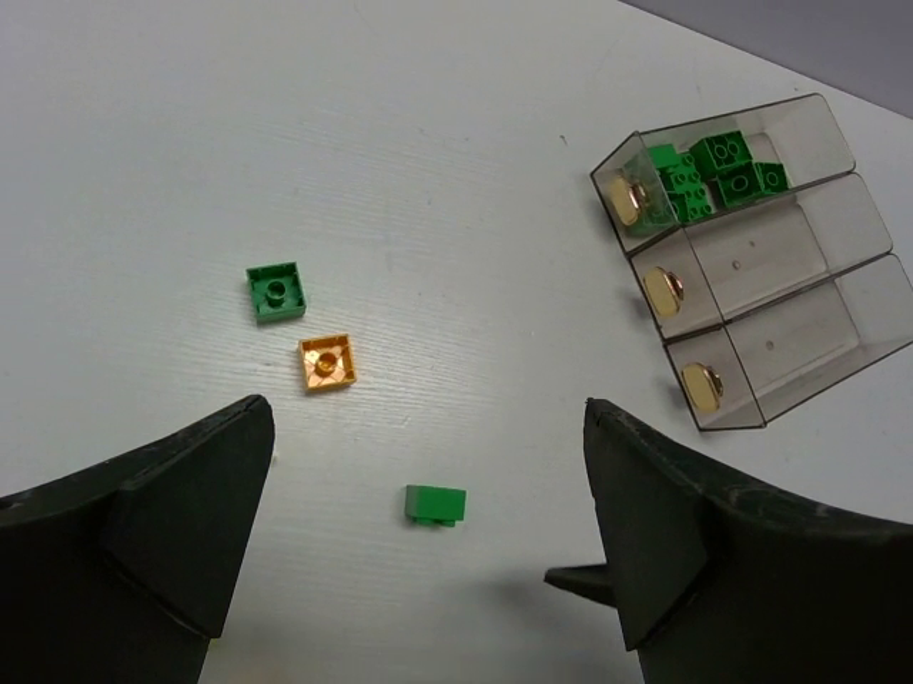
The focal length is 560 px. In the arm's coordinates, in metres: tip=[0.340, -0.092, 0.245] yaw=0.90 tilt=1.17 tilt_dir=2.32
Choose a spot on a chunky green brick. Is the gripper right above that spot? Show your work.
Chunky green brick: pixel (430, 505)
Going straight down, the gripper lands at: (318, 460)
Offset right in the picture ≈ 0.067 m
Offset up in the picture ≈ -0.028 m
Picture right, in the arm's axes = (cos(yaw), sin(yaw)) = (cos(0.90), sin(0.90)) = (0.622, 0.783)
Picture up, in the arm's axes = (-sin(yaw), cos(yaw)) = (-0.783, 0.622)
Move = offset right × picture right + offset up × picture up = 0.067 × (0.622, 0.783) + (-0.028) × (-0.783, 0.622) = (0.064, 0.035) m
New position = tip + move = (0.340, -0.092) + (0.064, 0.035) = (0.404, -0.057) m
Length of the move = √(0.064² + 0.035²) = 0.073 m
Lined up (within 0.02 m)? 0.073 ≥ 0.02, so no
